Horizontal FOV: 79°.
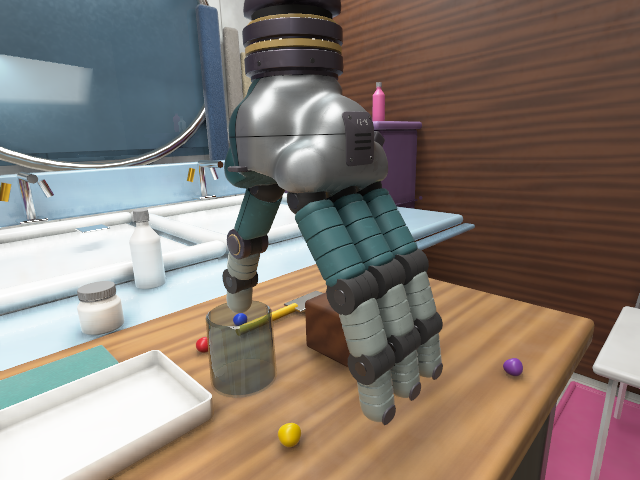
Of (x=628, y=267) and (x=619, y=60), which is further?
(x=628, y=267)

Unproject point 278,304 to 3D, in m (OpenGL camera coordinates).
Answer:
(-0.082, -0.128, -0.770)

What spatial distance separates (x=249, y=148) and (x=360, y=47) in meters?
2.428

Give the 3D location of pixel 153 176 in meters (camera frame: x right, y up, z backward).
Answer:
(-0.781, 0.298, -1.818)

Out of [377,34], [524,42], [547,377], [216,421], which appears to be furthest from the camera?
[377,34]

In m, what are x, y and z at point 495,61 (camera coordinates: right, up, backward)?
(0.860, 0.875, -1.899)

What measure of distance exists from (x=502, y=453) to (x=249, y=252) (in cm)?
33.8

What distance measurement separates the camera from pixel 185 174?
192.8 cm

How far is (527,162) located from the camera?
1.889 metres

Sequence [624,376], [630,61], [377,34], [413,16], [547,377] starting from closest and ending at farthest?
1. [547,377]
2. [624,376]
3. [630,61]
4. [413,16]
5. [377,34]

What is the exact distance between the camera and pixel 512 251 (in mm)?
2023

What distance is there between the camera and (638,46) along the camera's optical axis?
1.527 meters

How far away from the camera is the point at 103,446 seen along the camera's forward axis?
16.44 inches

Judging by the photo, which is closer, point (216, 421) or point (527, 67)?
point (216, 421)

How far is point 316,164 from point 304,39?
0.321 ft

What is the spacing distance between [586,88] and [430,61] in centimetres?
78.2

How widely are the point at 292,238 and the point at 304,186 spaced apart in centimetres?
102.6

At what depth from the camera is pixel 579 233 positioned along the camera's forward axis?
1795 millimetres

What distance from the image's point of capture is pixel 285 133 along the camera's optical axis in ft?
0.980

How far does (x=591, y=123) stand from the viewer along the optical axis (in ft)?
5.515

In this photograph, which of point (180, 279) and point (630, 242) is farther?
point (630, 242)

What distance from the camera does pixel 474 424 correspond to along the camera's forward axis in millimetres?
440

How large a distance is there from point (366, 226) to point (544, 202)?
1.889 metres
